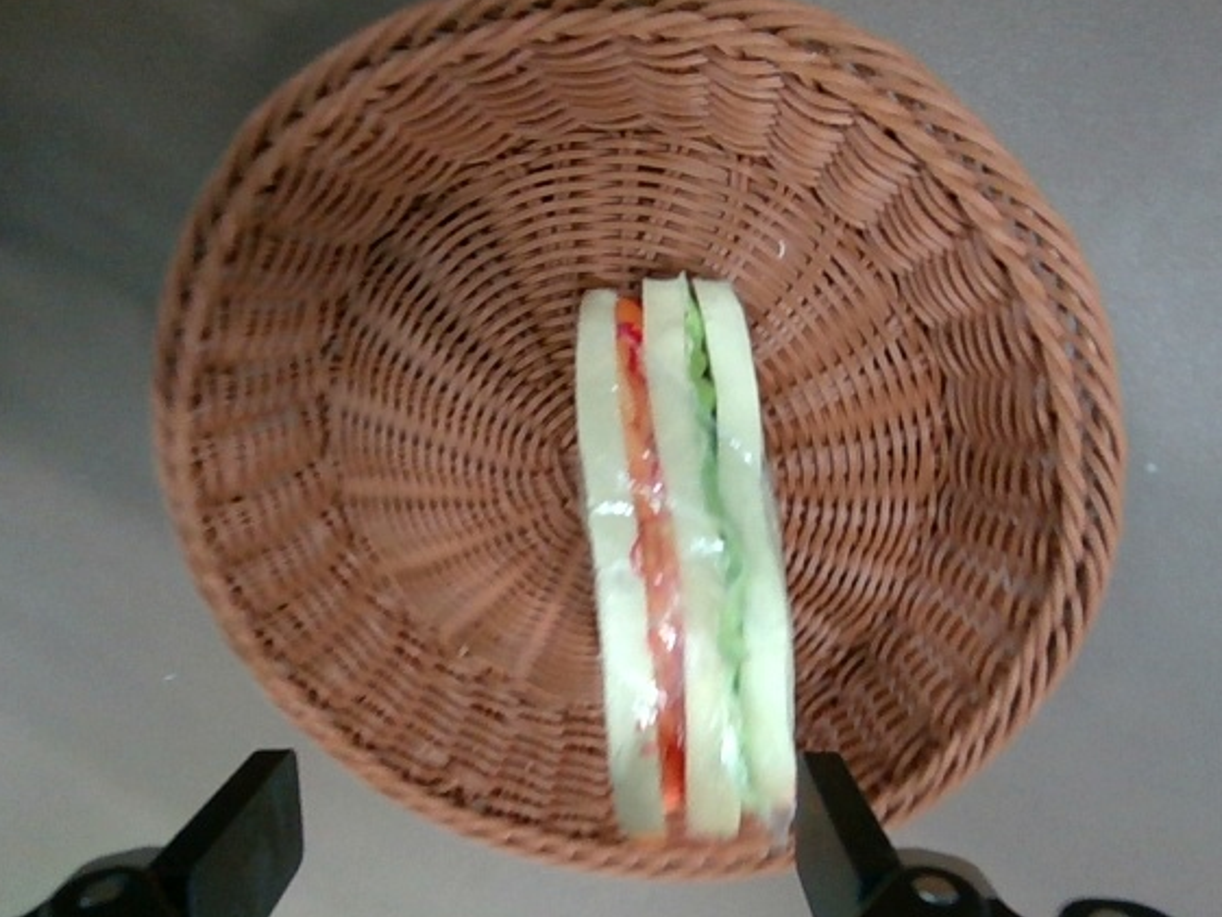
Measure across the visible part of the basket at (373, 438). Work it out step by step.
Physical size: about 28.5 cm
Opposite edges: (155, 423), (1120, 423)
Size in the image = 1120 - 155 = 965 px
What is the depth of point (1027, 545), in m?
0.248
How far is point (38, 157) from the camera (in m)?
0.296
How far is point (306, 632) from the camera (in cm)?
31.5
